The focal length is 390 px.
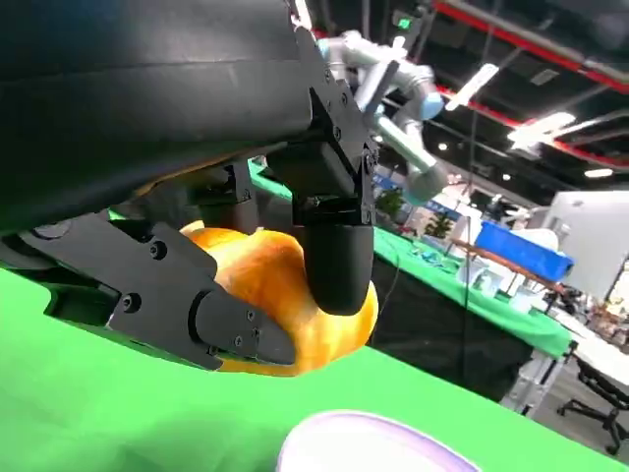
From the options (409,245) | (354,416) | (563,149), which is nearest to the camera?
(354,416)

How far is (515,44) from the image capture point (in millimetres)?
4195

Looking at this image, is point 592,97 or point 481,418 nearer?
point 481,418

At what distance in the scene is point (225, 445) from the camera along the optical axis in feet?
0.774

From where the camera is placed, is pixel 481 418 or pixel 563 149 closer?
pixel 481 418

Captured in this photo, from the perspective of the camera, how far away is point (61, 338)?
26.2cm

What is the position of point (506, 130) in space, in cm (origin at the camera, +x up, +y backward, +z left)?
(167.7, -599.8, -291.4)

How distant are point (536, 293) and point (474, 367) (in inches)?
9.50

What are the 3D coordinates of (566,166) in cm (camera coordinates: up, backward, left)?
(108.6, -586.4, -377.5)

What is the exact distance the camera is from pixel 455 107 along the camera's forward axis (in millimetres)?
6097

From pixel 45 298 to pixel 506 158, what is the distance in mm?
6696

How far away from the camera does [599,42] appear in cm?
369.9

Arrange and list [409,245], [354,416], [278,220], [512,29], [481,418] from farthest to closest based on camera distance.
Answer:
[512,29], [409,245], [278,220], [481,418], [354,416]

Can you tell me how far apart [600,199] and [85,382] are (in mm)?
1539

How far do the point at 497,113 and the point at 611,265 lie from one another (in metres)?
5.231

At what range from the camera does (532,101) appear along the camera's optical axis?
5365 mm

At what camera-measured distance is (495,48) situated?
4804mm

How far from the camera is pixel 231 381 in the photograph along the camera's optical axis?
30.4cm

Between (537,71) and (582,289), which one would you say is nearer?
(582,289)

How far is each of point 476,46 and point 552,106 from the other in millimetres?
1372

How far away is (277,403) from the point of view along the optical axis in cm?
30.2

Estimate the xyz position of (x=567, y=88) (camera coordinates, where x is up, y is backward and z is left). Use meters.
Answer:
(1.876, -4.816, -3.119)

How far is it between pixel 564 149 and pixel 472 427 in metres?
6.240
